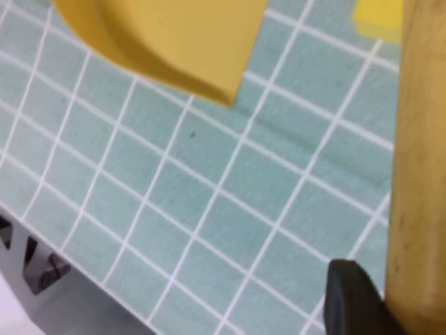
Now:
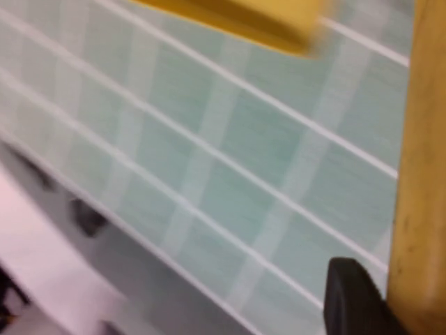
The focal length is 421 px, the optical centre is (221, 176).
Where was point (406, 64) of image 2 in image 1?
[261, 150]
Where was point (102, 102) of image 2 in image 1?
[70, 170]
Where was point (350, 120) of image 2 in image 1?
[233, 182]
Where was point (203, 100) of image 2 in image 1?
[143, 169]
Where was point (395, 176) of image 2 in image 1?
[260, 218]
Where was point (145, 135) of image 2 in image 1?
[101, 194]
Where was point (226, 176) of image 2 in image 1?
[157, 222]
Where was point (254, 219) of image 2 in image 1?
[175, 253]
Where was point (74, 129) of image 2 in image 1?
[46, 190]
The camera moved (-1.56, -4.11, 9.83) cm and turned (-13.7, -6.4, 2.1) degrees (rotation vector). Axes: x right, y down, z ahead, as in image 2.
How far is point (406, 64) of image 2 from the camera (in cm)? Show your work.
Same point in image 1: (261, 150)
Lens distortion: small
With the camera's turn undone = (261, 150) rotated by (13.7, 6.4, -2.1) degrees = (309, 41)
Parallax in x = 309 − 406 = -97 px
Pixels from centre = 309 − 221 = 88 px
Depth = (focal length × move right − pixels from centre × move ahead) / parallax = (421 × (-1.56) − 88 × 9.83) / (-97) = (-656.76 − 865.04) / (-97) = -1521.8 / (-97) = 15.7 cm
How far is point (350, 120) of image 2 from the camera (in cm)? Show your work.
Same point in image 1: (233, 182)
Lens distortion: small
With the camera's turn undone = (233, 182) rotated by (13.7, 6.4, -2.1) degrees = (280, 78)
Parallax in x = 280 − 350 = -70 px
Pixels from centre = 280 − 221 = 59 px
Depth = (focal length × move right − pixels from centre × move ahead) / parallax = (421 × (-1.56) − 59 × 9.83) / (-70) = (-656.76 − 579.97) / (-70) = -1236.73 / (-70) = 17.7 cm
